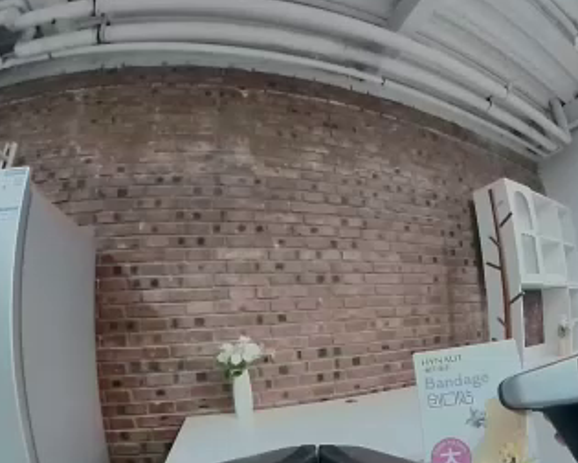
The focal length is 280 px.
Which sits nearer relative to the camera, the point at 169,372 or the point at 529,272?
the point at 169,372

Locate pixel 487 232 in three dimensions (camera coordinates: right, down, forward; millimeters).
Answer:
(1334, -61, 1655)

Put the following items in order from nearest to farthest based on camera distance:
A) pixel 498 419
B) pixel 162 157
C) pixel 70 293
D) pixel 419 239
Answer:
pixel 498 419 < pixel 70 293 < pixel 162 157 < pixel 419 239

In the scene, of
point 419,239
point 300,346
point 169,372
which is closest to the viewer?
point 169,372

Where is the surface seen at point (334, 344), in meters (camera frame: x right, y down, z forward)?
(0.218, 0.537, 1.242)

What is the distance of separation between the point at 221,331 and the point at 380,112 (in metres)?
1.705

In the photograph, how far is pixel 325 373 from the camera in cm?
118.0

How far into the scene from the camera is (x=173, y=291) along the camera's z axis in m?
1.153

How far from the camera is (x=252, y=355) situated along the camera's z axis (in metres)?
0.990

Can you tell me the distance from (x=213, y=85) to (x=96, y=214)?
0.937m

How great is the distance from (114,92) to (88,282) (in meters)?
1.073

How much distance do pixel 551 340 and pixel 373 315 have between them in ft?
5.343

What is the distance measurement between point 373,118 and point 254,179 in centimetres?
95.3

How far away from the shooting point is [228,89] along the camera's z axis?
1.600m

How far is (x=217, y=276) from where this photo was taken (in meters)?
1.221

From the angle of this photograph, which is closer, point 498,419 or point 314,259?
point 498,419

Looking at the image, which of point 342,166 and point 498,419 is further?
point 342,166

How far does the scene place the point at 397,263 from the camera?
149.3 cm

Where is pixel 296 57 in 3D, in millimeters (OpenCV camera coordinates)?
(26, -1036, 1624)

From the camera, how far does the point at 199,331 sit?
111.8cm

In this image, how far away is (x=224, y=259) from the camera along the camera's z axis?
125.6cm

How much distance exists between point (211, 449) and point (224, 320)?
1.835 feet

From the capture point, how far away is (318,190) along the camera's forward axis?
1.509 m
